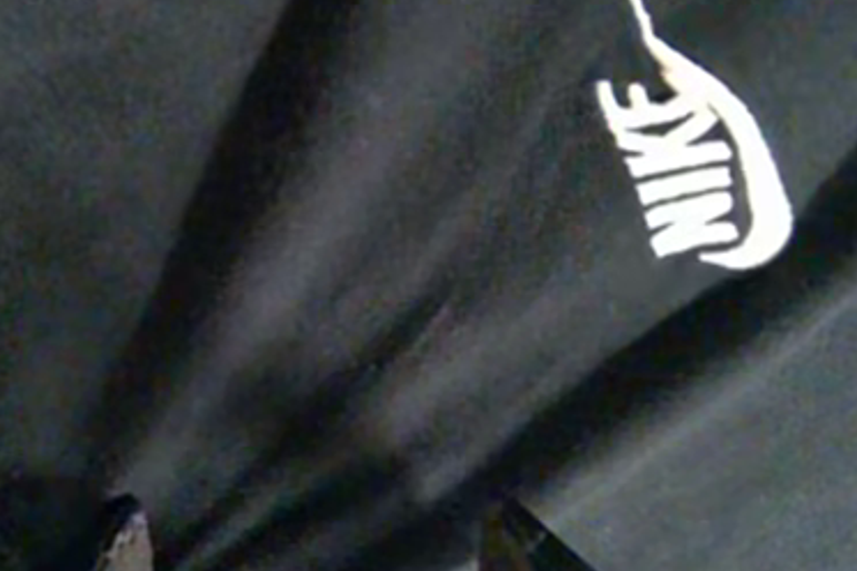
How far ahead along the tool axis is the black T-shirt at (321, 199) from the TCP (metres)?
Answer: 0.03 m
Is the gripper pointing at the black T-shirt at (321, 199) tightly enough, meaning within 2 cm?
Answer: no
